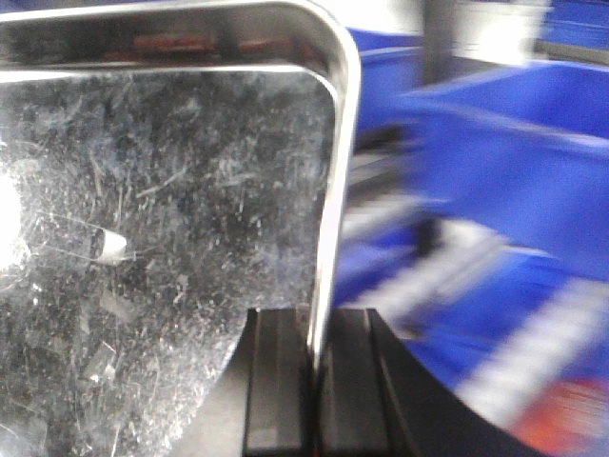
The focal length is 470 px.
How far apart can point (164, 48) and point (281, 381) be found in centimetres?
14.6

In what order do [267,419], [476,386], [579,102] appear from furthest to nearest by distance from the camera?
[579,102] > [476,386] > [267,419]

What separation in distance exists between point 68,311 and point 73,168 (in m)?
0.059

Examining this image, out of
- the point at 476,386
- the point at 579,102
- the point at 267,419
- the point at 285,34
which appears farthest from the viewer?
the point at 579,102

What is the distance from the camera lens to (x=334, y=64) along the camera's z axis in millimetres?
166

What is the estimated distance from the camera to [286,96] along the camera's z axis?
0.585 feet

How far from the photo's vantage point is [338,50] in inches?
6.25

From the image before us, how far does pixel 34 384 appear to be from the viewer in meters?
0.185

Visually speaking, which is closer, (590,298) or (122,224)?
(122,224)

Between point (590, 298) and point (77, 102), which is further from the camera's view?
point (590, 298)

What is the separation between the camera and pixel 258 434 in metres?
0.079

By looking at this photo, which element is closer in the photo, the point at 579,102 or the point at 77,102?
the point at 77,102

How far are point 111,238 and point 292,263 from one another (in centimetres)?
7.5

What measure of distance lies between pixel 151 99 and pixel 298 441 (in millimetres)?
155

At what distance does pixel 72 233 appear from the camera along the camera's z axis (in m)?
0.195

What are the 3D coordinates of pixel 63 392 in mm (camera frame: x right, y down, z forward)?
(-91, 68, 182)

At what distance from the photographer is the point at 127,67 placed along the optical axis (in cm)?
20.1

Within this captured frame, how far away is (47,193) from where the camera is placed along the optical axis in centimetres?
20.3

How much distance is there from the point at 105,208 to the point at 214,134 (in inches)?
2.13

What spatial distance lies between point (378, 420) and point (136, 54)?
0.170 metres

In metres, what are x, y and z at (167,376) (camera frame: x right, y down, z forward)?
(-0.049, 0.058, 0.171)

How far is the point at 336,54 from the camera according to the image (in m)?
0.162

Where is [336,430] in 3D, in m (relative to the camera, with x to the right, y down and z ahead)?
(0.005, 0.037, 0.081)
